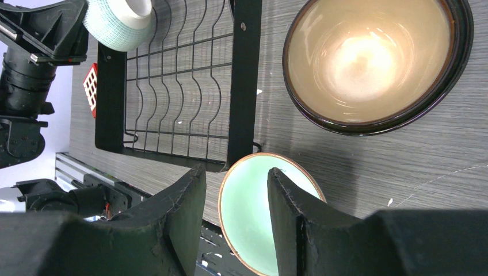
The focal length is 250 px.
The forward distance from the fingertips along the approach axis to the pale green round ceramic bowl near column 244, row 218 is 1.1 inches.
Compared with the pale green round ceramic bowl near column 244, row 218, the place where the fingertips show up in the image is higher.
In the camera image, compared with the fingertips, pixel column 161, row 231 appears lower.
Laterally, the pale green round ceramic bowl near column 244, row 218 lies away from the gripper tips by 0.3 inches right.
